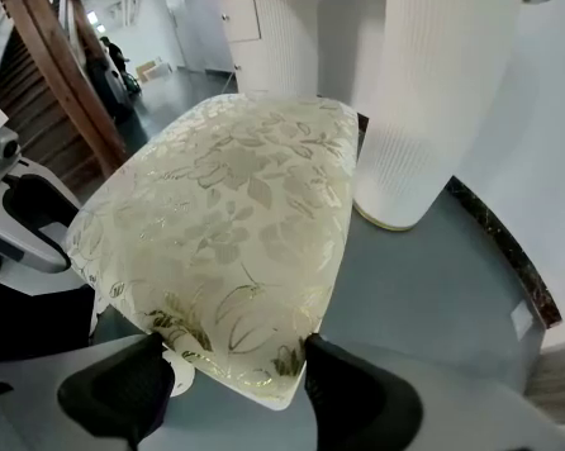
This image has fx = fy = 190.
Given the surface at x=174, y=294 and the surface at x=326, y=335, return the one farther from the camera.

The surface at x=326, y=335 is more distant.

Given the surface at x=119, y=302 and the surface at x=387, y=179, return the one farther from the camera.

The surface at x=387, y=179 is more distant.

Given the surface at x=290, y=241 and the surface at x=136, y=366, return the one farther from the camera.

The surface at x=290, y=241 is more distant.

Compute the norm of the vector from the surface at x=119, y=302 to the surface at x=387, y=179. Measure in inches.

23.3 inches or so.

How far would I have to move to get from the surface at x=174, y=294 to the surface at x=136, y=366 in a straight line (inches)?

Around 1.7 inches, point to point.

